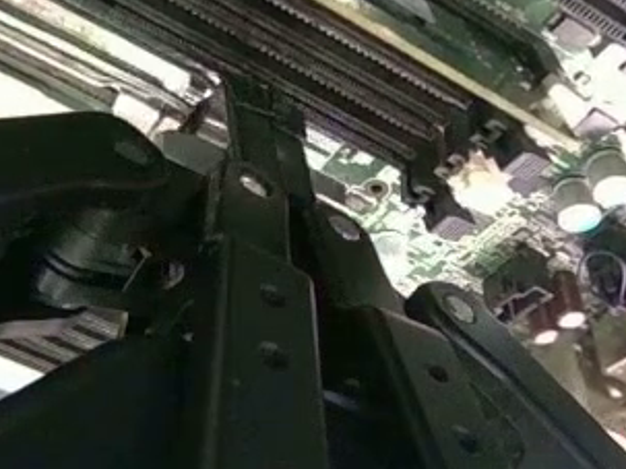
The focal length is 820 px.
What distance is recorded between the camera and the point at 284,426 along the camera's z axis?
0.245 ft

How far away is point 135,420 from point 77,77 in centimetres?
10.0

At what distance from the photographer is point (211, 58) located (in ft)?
0.515

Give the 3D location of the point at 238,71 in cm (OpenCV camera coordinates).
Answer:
(-1.4, -3.2, 15.7)

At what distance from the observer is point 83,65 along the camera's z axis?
15.7cm

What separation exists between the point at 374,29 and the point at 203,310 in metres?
0.074

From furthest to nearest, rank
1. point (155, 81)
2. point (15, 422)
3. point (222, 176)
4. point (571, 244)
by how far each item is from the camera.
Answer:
point (571, 244)
point (155, 81)
point (222, 176)
point (15, 422)

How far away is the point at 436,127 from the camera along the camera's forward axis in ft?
0.538

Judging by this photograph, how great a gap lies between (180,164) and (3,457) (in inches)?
2.54

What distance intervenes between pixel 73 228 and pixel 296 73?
7.1cm

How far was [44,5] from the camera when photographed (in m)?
0.149

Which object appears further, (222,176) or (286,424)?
(222,176)

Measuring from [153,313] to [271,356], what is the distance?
29 mm

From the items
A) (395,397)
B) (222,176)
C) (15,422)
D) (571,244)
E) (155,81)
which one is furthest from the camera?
(571,244)

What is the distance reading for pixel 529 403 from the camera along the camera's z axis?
109 mm

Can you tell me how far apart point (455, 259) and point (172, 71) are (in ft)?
0.267

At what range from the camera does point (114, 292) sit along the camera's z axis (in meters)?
0.108

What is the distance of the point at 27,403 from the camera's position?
2.77 inches

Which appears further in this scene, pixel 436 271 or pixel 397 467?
pixel 436 271

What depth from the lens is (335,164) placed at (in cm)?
17.9

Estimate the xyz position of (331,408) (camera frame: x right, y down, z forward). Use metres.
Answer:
(0.002, 0.019, 0.094)

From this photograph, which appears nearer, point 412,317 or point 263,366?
point 263,366

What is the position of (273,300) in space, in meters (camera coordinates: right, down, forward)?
(-0.005, 0.007, 0.093)
